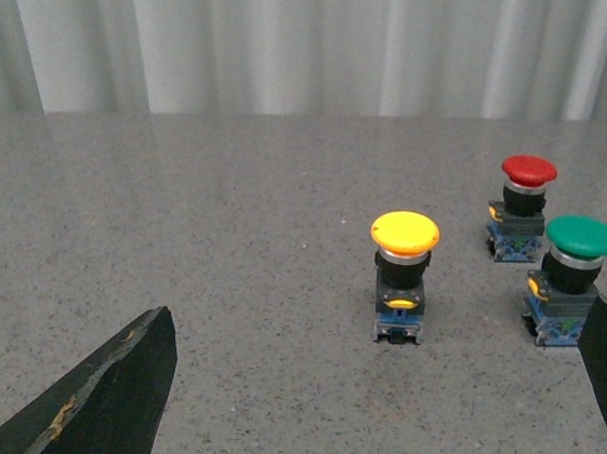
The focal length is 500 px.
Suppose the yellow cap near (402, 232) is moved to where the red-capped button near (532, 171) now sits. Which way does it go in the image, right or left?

right

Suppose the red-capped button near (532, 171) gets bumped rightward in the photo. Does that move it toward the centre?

no

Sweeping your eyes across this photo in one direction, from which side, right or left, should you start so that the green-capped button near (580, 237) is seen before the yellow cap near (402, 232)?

right

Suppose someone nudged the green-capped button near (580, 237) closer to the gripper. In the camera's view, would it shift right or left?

left

